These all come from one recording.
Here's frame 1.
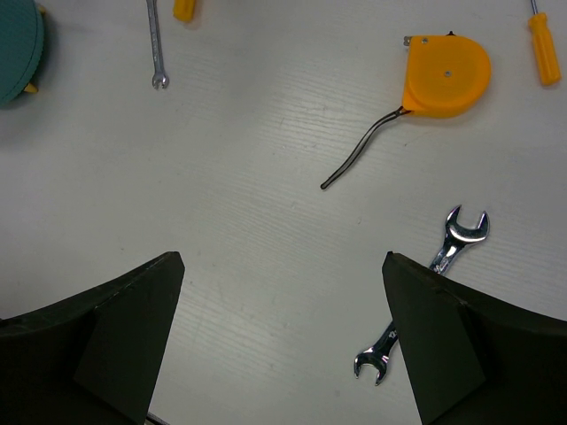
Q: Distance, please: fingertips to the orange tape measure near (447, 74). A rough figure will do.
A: 19 centimeters.
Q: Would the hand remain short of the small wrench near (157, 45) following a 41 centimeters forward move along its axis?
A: No.
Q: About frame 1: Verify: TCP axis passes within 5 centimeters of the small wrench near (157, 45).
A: No.
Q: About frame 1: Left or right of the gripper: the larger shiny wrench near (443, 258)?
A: Right.
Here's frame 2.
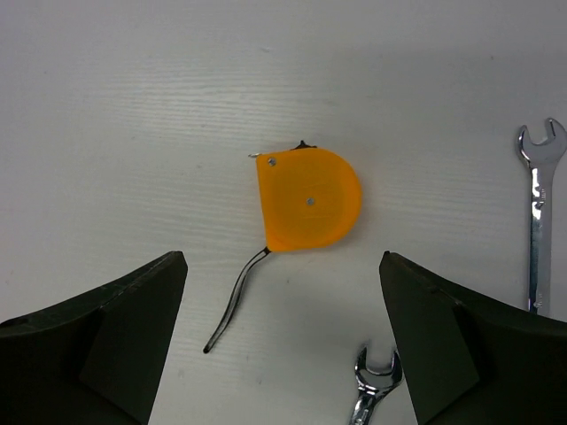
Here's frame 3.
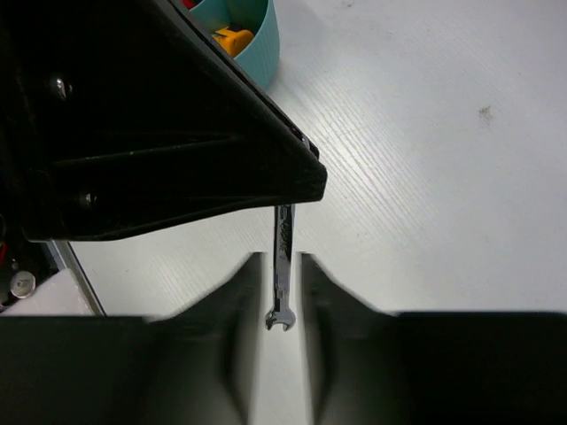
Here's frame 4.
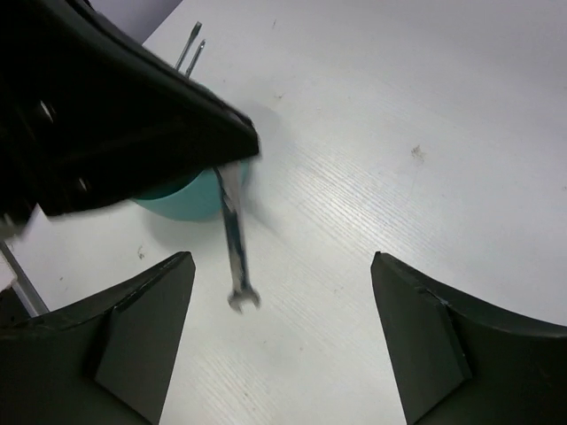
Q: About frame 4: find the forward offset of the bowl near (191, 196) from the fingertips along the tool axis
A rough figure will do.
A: 17 centimeters.
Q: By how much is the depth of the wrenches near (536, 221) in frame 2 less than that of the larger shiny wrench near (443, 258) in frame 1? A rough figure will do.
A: 6 centimeters.
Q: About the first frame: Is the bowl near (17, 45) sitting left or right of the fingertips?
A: Left.
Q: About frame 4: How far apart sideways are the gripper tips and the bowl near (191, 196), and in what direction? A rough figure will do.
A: Left by 9 centimeters.
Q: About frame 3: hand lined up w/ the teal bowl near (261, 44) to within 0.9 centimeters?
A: No.
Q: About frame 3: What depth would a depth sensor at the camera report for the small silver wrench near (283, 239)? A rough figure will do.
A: 14 centimeters.
